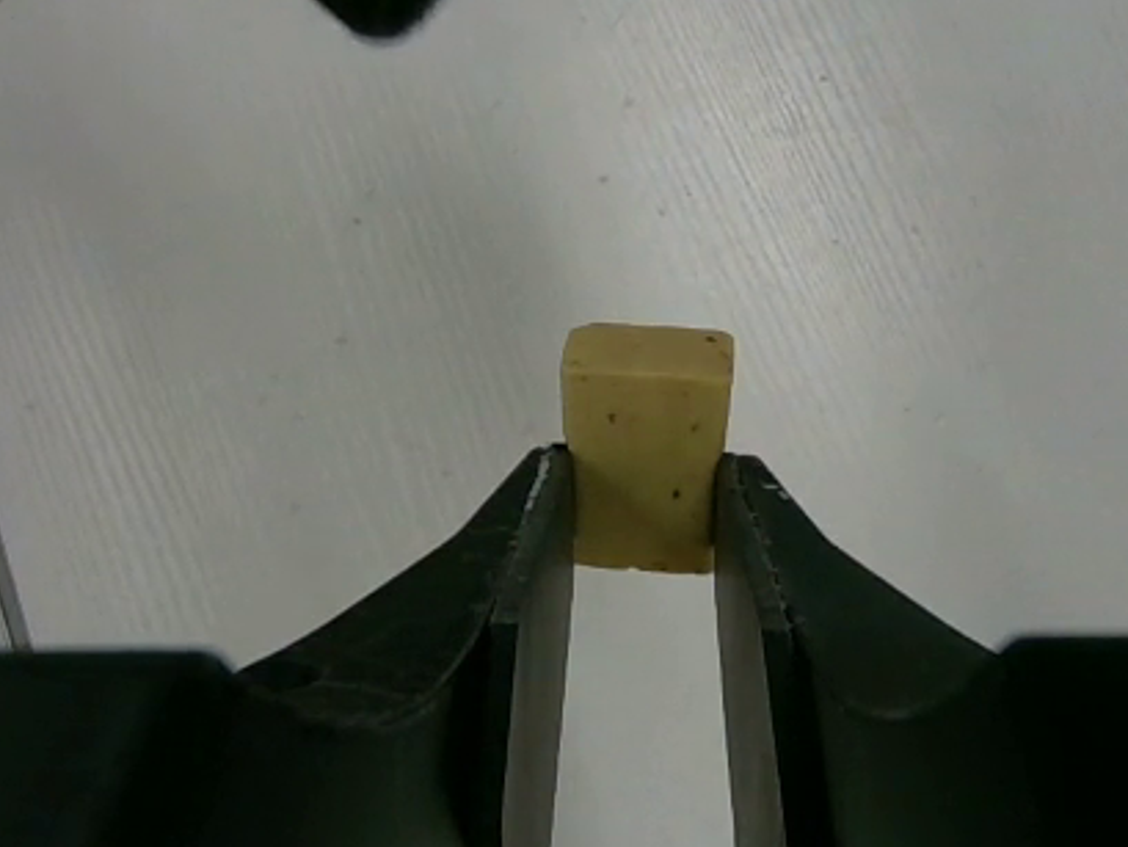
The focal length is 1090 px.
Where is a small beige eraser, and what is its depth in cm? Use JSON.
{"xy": [646, 437], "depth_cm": 14.1}
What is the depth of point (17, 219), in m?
0.31
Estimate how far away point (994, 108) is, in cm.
33.0
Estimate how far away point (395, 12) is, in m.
0.08
